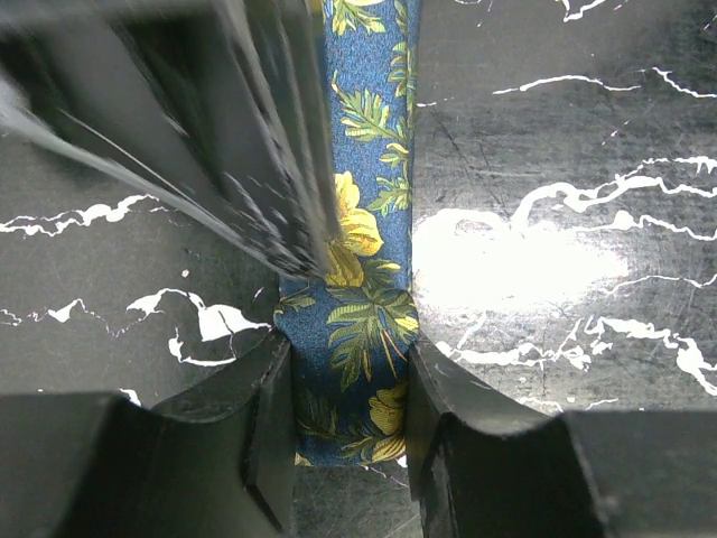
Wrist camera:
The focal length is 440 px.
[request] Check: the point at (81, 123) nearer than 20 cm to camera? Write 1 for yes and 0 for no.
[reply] 1
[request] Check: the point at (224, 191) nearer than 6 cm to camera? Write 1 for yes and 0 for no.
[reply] 0
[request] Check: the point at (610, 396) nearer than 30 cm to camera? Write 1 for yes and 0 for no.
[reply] 1
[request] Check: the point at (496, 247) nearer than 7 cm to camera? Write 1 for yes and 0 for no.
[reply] 0
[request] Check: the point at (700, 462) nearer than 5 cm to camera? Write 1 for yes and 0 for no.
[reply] 1
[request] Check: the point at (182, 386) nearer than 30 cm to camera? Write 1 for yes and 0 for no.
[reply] 1
